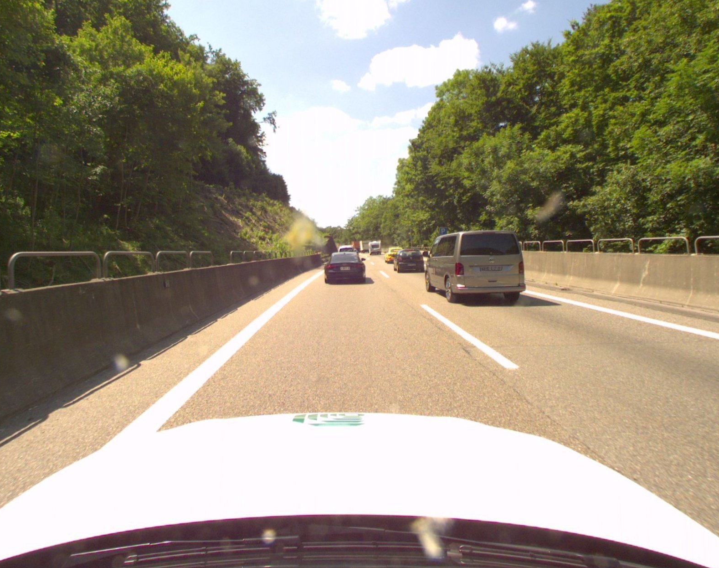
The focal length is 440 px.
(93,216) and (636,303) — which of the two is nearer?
(636,303)

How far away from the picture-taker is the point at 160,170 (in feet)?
141

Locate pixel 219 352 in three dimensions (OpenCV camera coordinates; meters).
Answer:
(-2.17, 1.02, 6.71)

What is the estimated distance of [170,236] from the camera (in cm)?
4053

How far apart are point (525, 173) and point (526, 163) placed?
2.85 meters

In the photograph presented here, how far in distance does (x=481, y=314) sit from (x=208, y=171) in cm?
7523

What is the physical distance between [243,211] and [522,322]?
60.1 metres

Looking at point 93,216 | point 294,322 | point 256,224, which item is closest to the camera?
point 294,322

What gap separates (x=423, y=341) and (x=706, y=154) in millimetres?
16046

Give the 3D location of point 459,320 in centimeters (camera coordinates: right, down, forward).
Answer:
(200, 72, 936)

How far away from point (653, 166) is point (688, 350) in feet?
43.5

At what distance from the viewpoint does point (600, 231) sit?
2127cm

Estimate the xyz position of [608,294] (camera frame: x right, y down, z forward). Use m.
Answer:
(7.13, 0.24, 13.56)

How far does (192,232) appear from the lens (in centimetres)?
4411

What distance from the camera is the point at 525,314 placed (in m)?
10.2

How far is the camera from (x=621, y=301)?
1214 centimetres

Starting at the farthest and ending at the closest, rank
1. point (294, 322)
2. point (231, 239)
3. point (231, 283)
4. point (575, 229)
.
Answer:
point (231, 239) → point (575, 229) → point (231, 283) → point (294, 322)

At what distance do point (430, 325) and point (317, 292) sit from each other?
25.4 feet

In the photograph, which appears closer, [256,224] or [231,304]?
[231,304]

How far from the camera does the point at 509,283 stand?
11324mm

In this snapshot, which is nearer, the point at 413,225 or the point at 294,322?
the point at 294,322

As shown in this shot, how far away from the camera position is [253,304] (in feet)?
41.4

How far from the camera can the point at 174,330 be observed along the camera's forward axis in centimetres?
797
